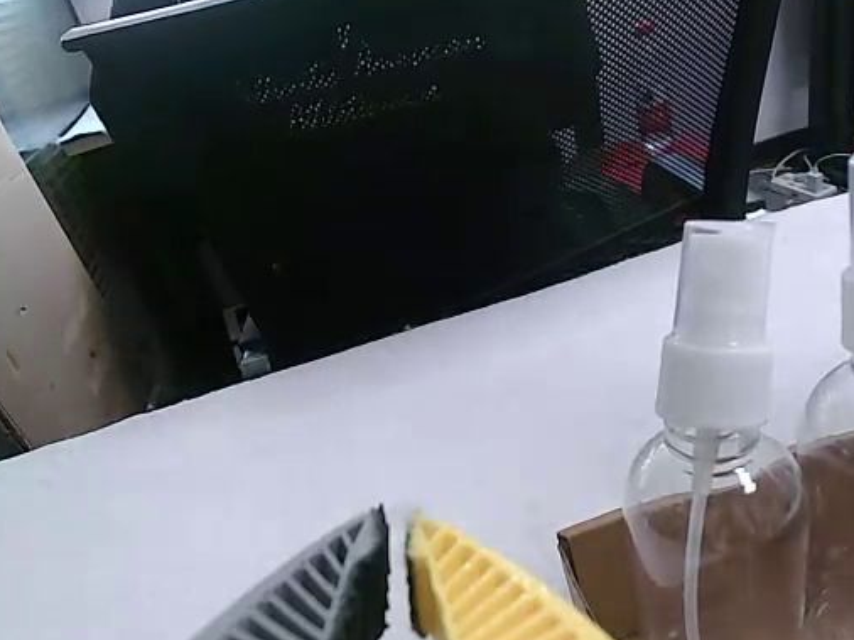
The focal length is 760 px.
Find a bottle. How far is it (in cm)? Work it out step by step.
Location: (714, 490)
Edge pixels: (626, 495), (801, 477)
Size in pixels = sqrt((801 - 626)**2 + (495 - 477)**2) = 176 px
Physical size ~ 4.1 cm
Distance = focal length * physical size / size in pixels = 760 * 4.1 / 176 = 17.7 cm
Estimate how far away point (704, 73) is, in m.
0.600
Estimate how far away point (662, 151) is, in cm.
64.5
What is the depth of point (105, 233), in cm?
154.3
